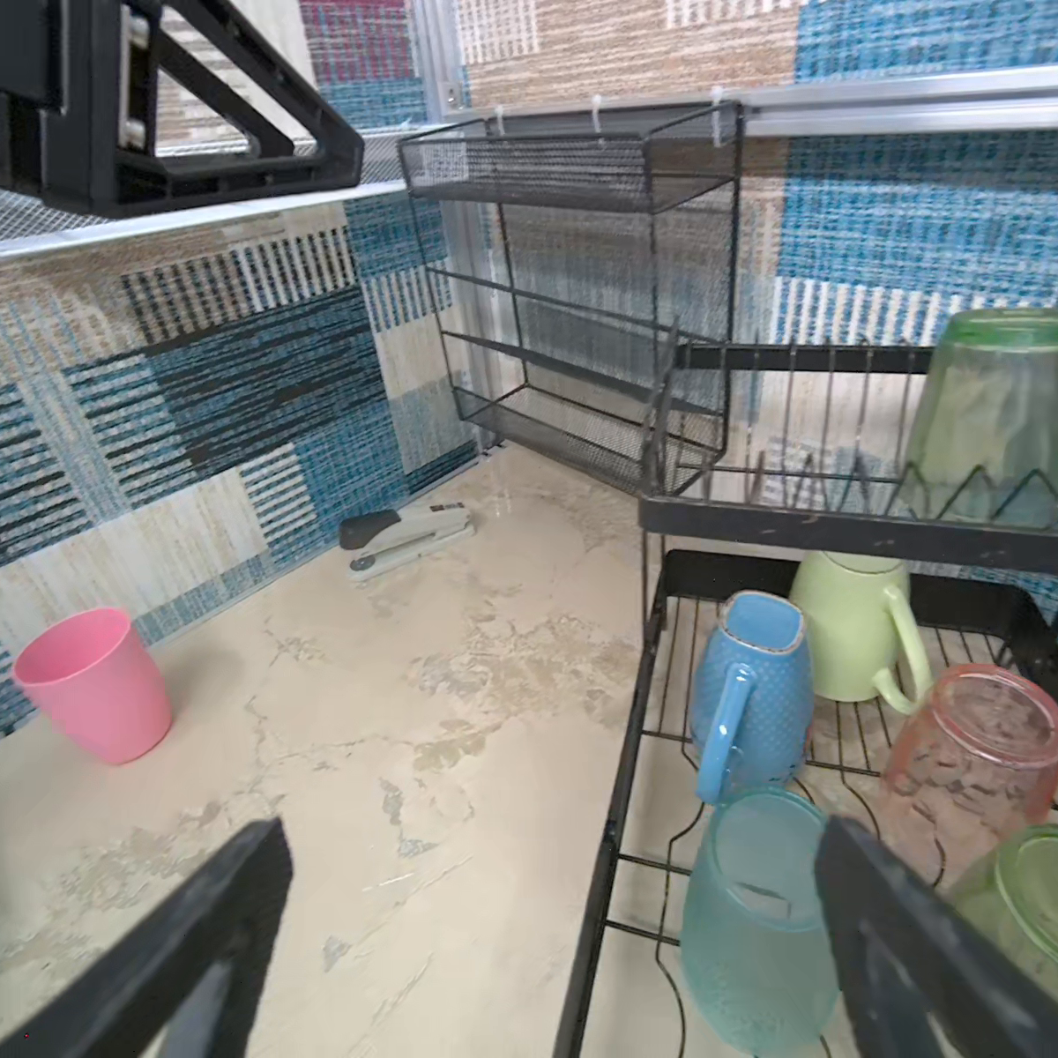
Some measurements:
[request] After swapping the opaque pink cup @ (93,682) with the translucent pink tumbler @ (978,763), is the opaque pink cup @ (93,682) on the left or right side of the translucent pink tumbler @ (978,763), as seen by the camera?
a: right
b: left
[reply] a
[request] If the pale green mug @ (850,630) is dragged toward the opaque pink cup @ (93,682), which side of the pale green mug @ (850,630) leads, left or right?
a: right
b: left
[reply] b
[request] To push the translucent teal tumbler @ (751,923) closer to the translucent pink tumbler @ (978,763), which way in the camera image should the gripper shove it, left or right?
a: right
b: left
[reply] a
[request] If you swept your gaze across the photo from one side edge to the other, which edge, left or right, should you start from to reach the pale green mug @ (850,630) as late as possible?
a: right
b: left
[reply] b
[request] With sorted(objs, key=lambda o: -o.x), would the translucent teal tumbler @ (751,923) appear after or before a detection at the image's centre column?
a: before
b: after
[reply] a
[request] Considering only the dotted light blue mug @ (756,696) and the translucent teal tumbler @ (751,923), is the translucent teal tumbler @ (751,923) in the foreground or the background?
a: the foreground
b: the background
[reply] a
